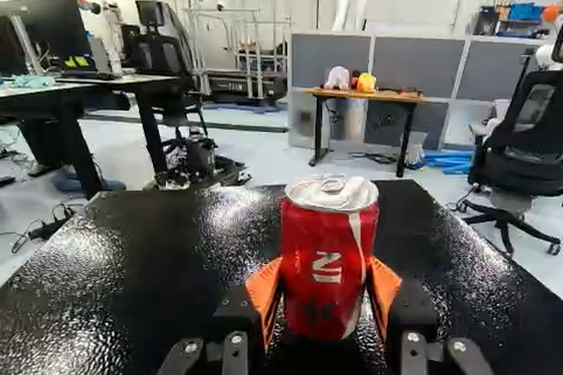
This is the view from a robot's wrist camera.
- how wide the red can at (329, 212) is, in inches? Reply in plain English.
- Edge to edge, the red can at (329, 212) spans 2.1 in.
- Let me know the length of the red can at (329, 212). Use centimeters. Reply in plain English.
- The longest side of the red can at (329, 212) is approximately 11.0 cm.
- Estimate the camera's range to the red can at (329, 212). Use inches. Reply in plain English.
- In this image, the depth of the red can at (329, 212) is roughly 5.9 in.
